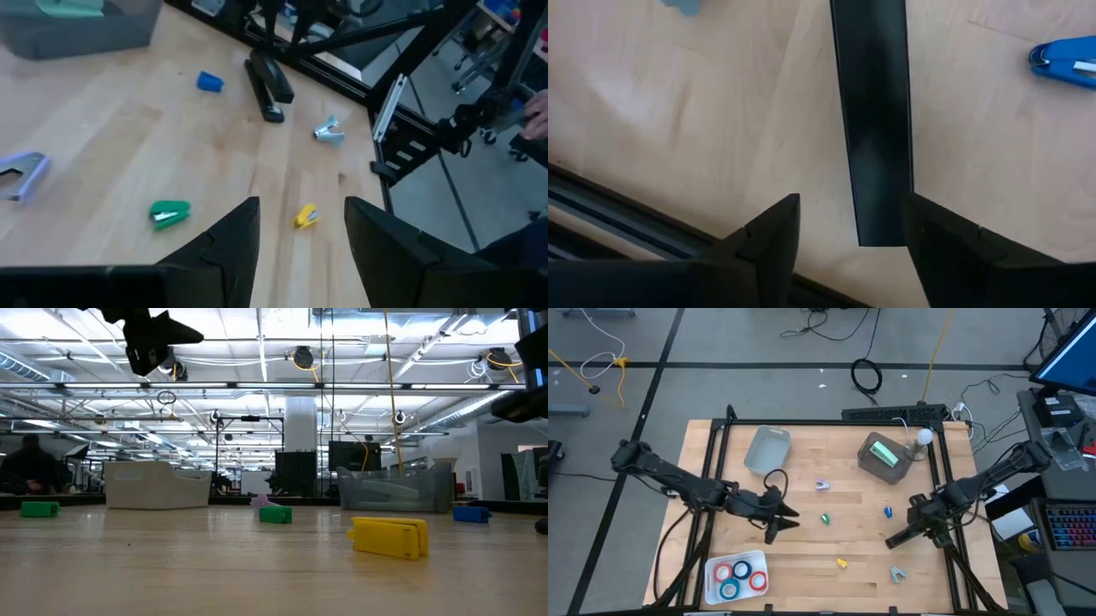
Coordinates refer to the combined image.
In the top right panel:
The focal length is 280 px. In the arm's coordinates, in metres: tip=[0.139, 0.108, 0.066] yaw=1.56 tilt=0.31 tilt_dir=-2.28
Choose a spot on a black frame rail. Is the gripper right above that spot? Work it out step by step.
Black frame rail: at (625, 223)
Going straight down, the gripper lands at: (857, 186)
Gap right in the image ~ -0.173 m
Gap up in the image ~ -0.048 m
Image right, in the arm's axes = (cos(yaw), sin(yaw)) = (cos(1.56), sin(1.56)) = (0.011, 1.000)
Image up, in the arm's axes = (-sin(yaw), cos(yaw)) = (-1.000, 0.011)
Move = gap right * image right + gap up * image up = -0.173 * (0.011, 1.000) + (-0.048) * (-1.000, 0.011) = (0.046, -0.174) m
New position = tip + move = (0.139, 0.108) + (0.046, -0.174) = (0.185, -0.066) m
Distance to move = sqrt(0.046**2 + (-0.174)**2) = 0.180 m
Lined up (within 0.02 m)? 0.180 >= 0.02, so no
